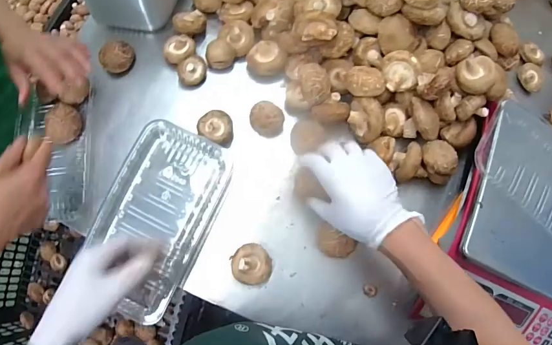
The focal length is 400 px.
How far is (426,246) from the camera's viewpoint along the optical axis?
1.203 ft

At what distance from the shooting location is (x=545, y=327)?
0.419 meters

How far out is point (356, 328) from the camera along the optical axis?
1.595 feet

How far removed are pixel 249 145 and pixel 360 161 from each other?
16.2 centimetres

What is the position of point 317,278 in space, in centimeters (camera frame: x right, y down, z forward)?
(5.3, 13.5, 49.0)

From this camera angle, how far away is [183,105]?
0.526 m

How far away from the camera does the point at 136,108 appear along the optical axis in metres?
0.526

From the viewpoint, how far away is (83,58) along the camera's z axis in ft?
1.425

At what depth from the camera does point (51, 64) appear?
403 mm

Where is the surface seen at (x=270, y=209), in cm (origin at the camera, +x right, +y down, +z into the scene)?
(-0.7, 4.8, 50.9)

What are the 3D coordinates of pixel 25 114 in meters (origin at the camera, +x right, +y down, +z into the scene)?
(-0.375, -0.091, 0.503)

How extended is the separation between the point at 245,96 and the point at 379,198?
9.51 inches

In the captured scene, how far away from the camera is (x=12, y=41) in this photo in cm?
39.6

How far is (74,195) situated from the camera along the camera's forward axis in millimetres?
491
